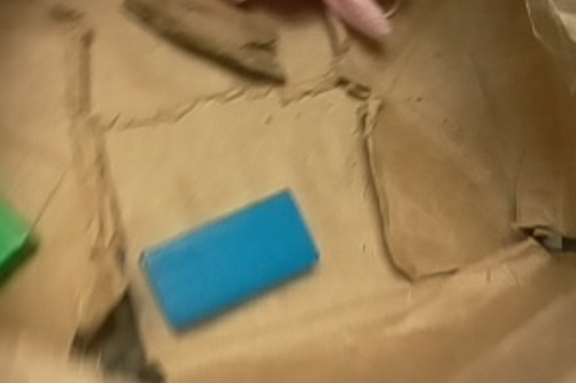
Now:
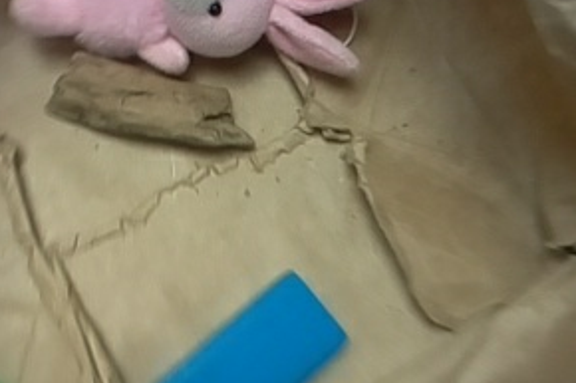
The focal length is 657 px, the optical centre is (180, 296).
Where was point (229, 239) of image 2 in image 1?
[244, 152]
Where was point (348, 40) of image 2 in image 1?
[389, 13]
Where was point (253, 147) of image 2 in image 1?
[284, 82]
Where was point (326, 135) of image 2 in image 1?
[349, 89]
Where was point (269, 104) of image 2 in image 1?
[308, 50]
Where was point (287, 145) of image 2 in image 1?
[313, 89]
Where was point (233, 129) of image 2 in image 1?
[272, 61]
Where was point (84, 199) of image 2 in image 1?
[132, 86]
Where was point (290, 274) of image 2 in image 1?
[285, 193]
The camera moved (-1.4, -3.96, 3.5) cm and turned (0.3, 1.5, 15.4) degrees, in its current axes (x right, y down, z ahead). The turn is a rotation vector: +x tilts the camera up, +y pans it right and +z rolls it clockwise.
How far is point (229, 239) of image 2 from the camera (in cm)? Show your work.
Match in image 1: (244, 152)
Lens distortion: small
With the camera's turn undone = (244, 152) rotated by (-0.3, -1.5, -15.4) degrees = (187, 146)
Shift in y = 146 - 239 = -93 px
Pixels from centre = 146 - 296 = -150 px
Depth = (focal length * move down - pixels from centre * move ahead) / shift = (657 * (-3.96) - (-150) * 3.5) / (-93) = (-2601.72 - (-525)) / (-93) = -2076.72 / (-93) = 22.3 cm
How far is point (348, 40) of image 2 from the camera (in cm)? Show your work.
Match in image 1: (389, 13)
Lens distortion: too large to triangulate
Estimated depth ≈ 22.1 cm
